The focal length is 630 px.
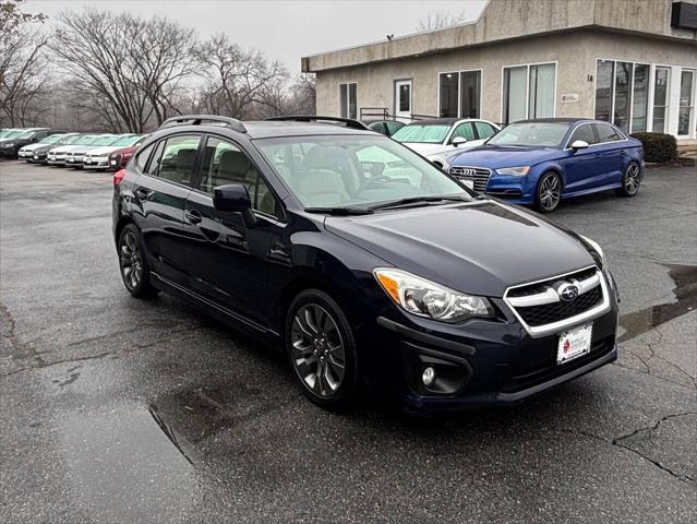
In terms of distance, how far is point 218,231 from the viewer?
14.1 ft

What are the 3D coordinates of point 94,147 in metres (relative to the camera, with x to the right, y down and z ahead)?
(-10.44, -4.68, 25.72)

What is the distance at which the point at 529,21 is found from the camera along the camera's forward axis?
17.9m

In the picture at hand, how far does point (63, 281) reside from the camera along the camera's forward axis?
670cm

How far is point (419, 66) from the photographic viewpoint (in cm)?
2258

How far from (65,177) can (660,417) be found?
2252 centimetres

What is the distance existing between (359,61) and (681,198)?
49.6 ft

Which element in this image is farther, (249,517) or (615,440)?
(615,440)

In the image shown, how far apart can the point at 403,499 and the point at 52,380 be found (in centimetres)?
255

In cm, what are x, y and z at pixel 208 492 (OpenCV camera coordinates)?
(-63, 104, 282)

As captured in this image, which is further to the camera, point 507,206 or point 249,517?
point 507,206

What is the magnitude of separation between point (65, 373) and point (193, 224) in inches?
52.4

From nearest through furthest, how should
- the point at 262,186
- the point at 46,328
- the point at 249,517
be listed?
the point at 249,517, the point at 262,186, the point at 46,328

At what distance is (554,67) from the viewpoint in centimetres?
1820

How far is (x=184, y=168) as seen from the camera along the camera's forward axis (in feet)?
16.3

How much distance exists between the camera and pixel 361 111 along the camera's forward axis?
2512 cm

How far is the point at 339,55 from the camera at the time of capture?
25.3 m

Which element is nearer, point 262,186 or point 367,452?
point 367,452

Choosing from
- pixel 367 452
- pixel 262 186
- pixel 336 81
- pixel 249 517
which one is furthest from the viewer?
pixel 336 81

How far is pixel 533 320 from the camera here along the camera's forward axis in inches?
122

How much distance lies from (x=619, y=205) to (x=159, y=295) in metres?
8.52

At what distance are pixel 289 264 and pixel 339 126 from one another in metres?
1.79

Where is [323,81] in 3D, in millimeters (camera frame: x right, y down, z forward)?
(-1083, -7796, 27031)
